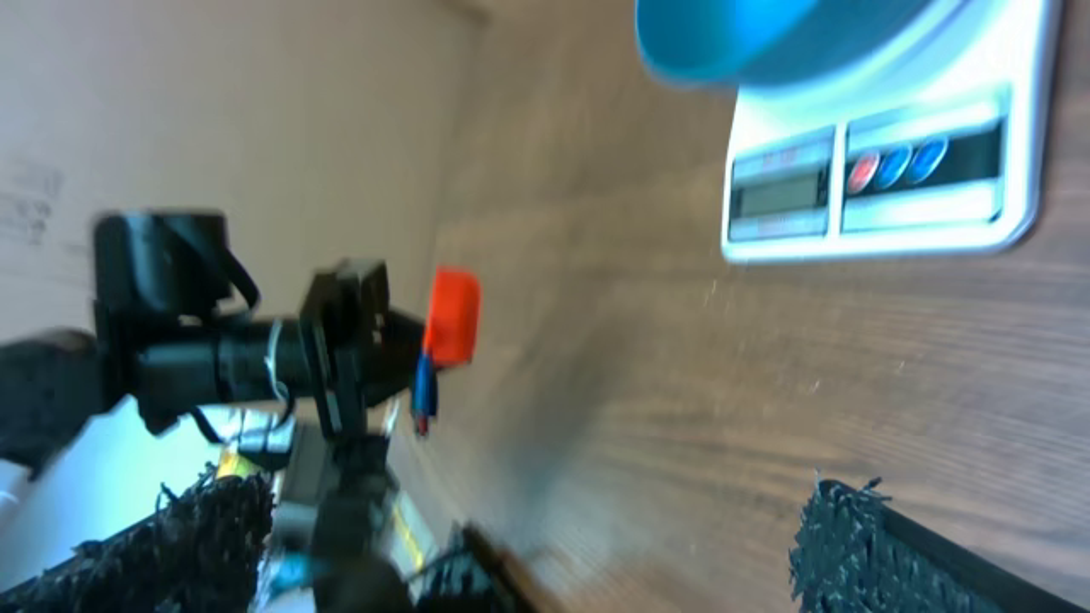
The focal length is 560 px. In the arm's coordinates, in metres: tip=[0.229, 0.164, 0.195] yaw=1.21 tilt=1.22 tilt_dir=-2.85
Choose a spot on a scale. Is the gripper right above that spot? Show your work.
Scale: pixel (883, 154)
Where the gripper would land: (1042, 532)
Error right in the image ~ -0.005 m
Error up in the image ~ 0.161 m
Image right, in the arm's axes = (cos(yaw), sin(yaw)) = (cos(1.21), sin(1.21)) = (0.353, 0.936)
Image up, in the arm's axes = (-sin(yaw), cos(yaw)) = (-0.936, 0.353)
Move = error right * image right + error up * image up = -0.005 * (0.353, 0.936) + 0.161 * (-0.936, 0.353) = (-0.152, 0.052) m
Target = tip + move = (0.229, 0.164) + (-0.152, 0.052) = (0.077, 0.216) m
Length of the move = sqrt((-0.152)**2 + 0.052**2) = 0.161 m
Lined up (within 0.02 m)? 0.161 >= 0.02, so no
